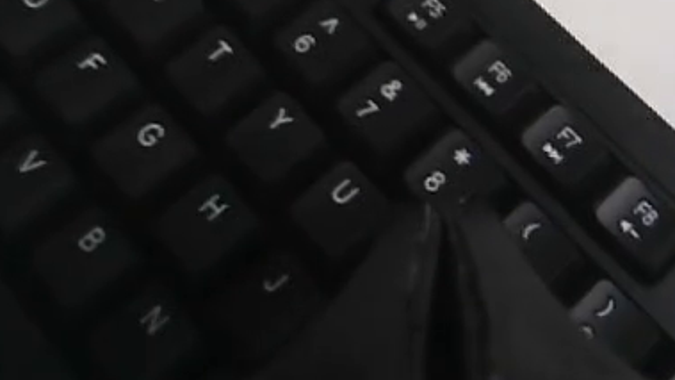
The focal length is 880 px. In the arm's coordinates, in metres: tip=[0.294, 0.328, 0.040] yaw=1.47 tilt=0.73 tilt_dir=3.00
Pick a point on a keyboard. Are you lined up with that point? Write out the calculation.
Keyboard: pixel (178, 40)
Spot straight below the gripper: (428, 331)
Gap right in the picture ≈ -0.049 m
Gap up in the picture ≈ 0.053 m
Picture right, in the arm's axes = (cos(yaw), sin(yaw)) = (cos(1.47), sin(1.47)) = (0.101, 0.995)
Picture up, in the arm's axes = (-sin(yaw), cos(yaw)) = (-0.995, 0.101)
Move = gap right × picture right + gap up × picture up = -0.049 × (0.101, 0.995) + 0.053 × (-0.995, 0.101) = (-0.058, -0.043) m
Goal = tip + move = (0.294, 0.328) + (-0.058, -0.043) = (0.236, 0.285) m
Distance to move = √((-0.058)² + (-0.043)²) = 0.072 m
Lined up (within 0.02 m)? 0.072 ≥ 0.02, so no
